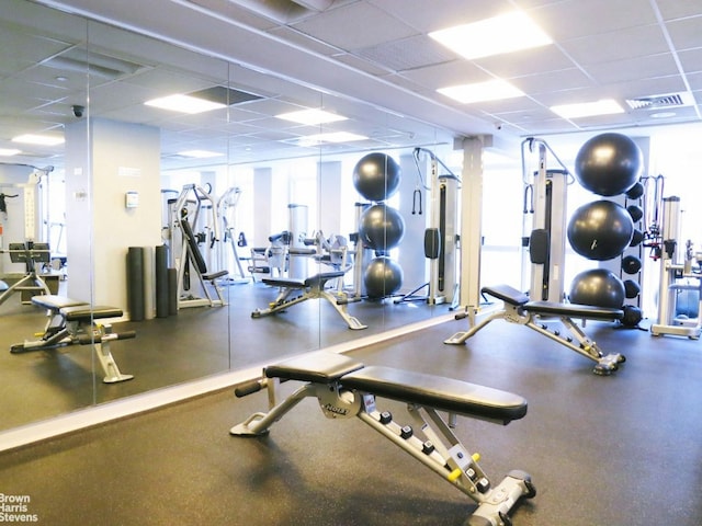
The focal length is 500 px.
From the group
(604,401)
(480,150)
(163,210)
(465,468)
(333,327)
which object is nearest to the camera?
(465,468)

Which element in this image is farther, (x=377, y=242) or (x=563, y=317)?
(x=377, y=242)

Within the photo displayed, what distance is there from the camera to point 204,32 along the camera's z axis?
10.0 ft

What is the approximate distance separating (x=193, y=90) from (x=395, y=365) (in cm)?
281

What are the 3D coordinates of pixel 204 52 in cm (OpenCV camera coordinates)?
(-98, -141, 337)

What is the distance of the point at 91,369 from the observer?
3.48 m

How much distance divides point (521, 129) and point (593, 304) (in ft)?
7.85

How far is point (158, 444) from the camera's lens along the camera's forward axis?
2.59m

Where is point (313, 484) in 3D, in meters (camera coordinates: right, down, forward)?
(-0.16, 0.96, 2.18)

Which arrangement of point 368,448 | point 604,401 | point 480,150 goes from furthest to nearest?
point 480,150, point 604,401, point 368,448

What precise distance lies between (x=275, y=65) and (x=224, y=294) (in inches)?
90.5

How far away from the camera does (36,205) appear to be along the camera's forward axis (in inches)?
128

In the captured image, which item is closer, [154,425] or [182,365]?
[154,425]

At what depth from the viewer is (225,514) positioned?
6.40 ft

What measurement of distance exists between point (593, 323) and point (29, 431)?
577 cm

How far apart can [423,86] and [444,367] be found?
244 centimetres

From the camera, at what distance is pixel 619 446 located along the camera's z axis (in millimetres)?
2607

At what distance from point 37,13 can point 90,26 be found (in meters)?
0.26

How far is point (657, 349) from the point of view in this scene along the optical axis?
188 inches

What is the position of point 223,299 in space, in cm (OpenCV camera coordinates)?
(-129, 37, 507)

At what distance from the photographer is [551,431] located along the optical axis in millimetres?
2807

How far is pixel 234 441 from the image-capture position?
2637mm

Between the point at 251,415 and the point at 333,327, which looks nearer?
the point at 251,415
